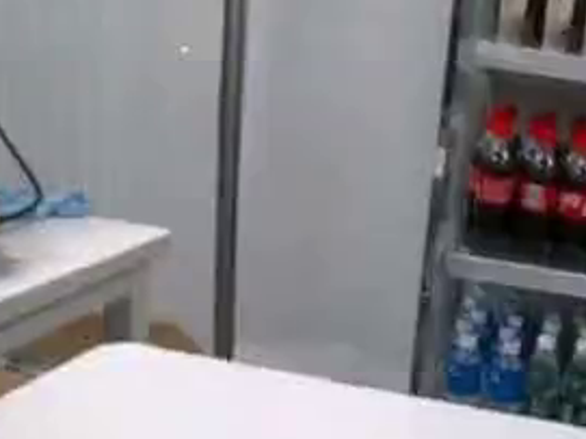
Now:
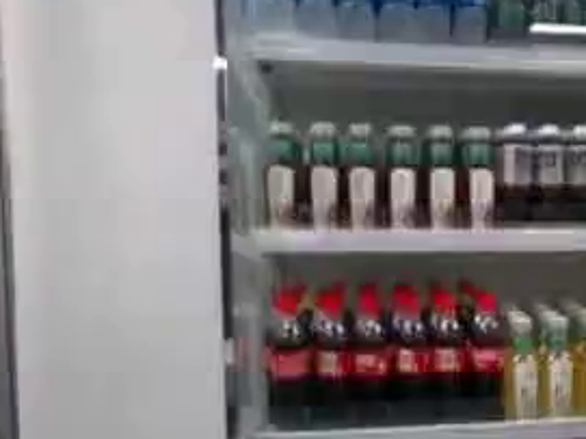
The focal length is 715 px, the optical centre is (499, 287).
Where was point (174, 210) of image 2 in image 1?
[397, 10]
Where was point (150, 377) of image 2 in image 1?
[353, 175]
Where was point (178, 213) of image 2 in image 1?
[400, 13]
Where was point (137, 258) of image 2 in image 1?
[356, 54]
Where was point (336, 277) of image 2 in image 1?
[553, 106]
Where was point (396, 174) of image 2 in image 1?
out of view
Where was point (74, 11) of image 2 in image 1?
out of view
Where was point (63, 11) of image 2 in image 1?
out of view
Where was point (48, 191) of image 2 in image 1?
out of view
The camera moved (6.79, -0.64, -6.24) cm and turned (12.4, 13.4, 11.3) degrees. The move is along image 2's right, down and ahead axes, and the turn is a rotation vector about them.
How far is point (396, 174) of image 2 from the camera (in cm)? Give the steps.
Match in image 1: out of view, so can't triangulate
Depth ≈ 130.9 cm
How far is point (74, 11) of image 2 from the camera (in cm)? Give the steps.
Match in image 1: out of view, so can't triangulate
Depth ≈ 174.7 cm
